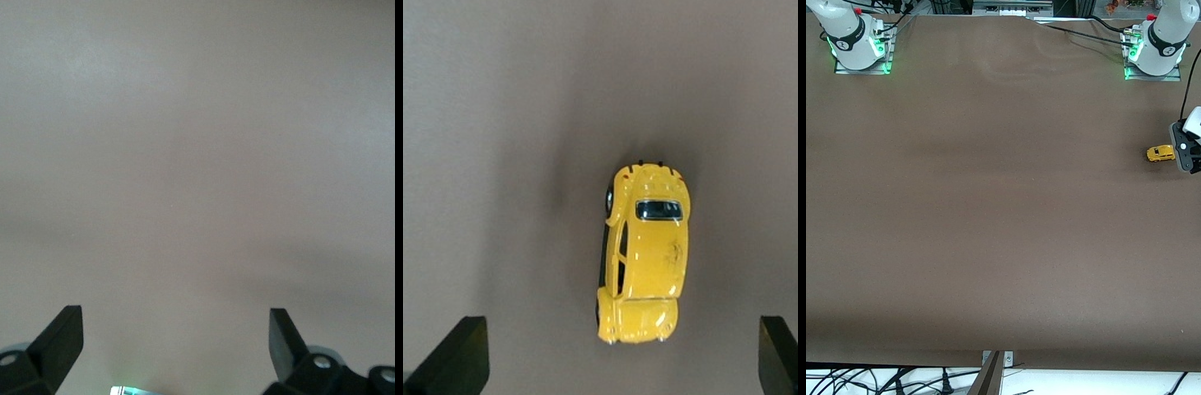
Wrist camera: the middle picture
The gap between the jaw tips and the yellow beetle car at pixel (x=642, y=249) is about 3 inches.
